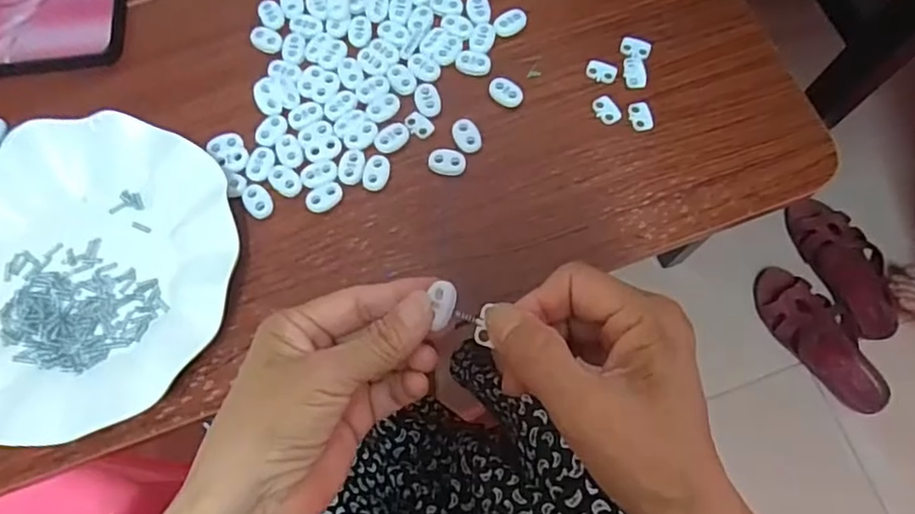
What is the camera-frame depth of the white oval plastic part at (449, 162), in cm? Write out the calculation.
Opposite edges: (427, 162), (467, 162)
Physical size across the line of sight ≈ 2.4 cm
Size in pixels = 467 − 427 = 40 px
Focal length ≈ 600 px
Depth = focal length × physical size ÷ size in pixels = 600 × 2.4 ÷ 40 = 36.0 cm
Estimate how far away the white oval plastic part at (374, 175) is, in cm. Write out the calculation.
Opposite edges: (376, 154), (376, 191)
Physical size across the line of sight ≈ 2.3 cm
Size in pixels = 191 − 154 = 37 px
Depth = focal length × physical size ÷ size in pixels = 600 × 2.3 ÷ 37 = 37.3 cm
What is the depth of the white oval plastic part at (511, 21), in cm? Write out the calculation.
Opposite edges: (494, 31), (527, 16)
Physical size across the line of sight ≈ 2.3 cm
Size in pixels = √((527 − 494)² + (31 − 16)²) = 36 px
Depth = focal length × physical size ÷ size in pixels = 600 × 2.3 ÷ 36 = 38.3 cm
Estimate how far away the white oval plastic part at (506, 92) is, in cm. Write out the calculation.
Opposite edges: (488, 93), (523, 93)
Physical size across the line of sight ≈ 2.2 cm
Size in pixels = 523 − 488 = 35 px
Depth = focal length × physical size ÷ size in pixels = 600 × 2.2 ÷ 35 = 37.7 cm
